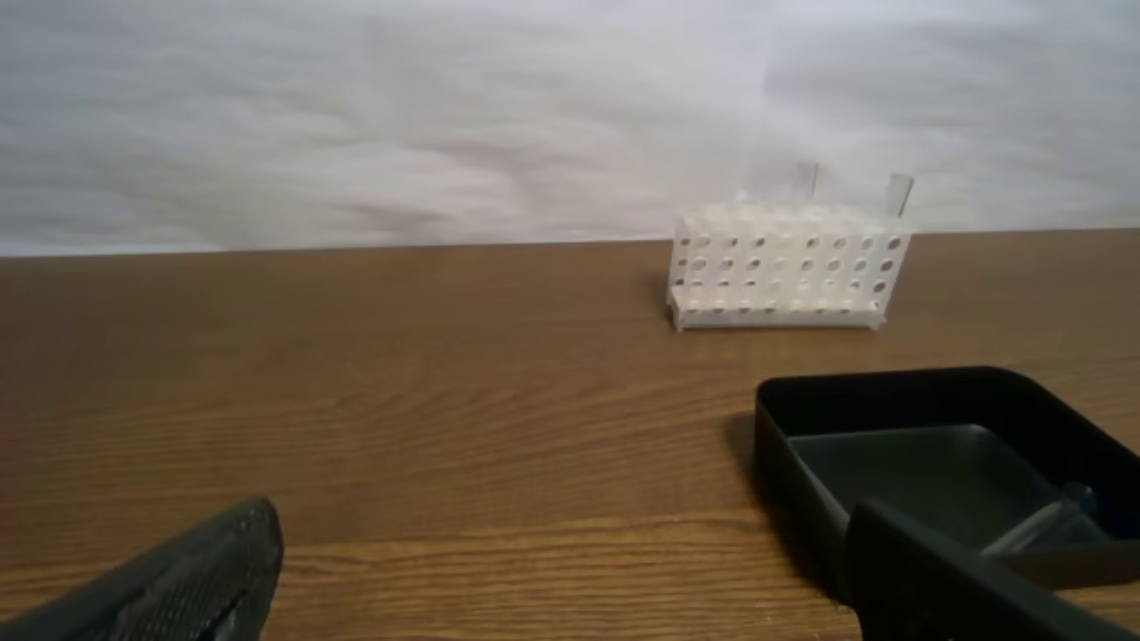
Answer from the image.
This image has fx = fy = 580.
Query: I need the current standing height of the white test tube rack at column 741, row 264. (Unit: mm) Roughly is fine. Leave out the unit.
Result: 90
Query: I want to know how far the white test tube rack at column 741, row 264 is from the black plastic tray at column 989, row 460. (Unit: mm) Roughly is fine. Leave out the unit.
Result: 208
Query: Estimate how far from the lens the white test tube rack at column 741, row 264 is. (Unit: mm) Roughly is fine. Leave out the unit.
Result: 459
